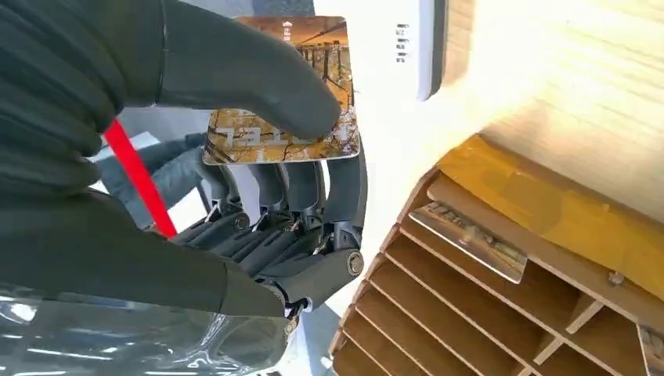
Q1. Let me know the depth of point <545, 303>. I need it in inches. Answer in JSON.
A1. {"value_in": 7.2}

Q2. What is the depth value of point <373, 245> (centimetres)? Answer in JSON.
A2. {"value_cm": 43.4}

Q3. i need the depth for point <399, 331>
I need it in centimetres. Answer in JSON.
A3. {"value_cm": 24.9}

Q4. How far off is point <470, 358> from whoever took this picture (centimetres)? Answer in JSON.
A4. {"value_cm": 21.1}

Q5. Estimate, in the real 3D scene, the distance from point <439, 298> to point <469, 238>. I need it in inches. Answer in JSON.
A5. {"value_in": 3.0}

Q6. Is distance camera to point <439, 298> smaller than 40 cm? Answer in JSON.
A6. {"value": true}

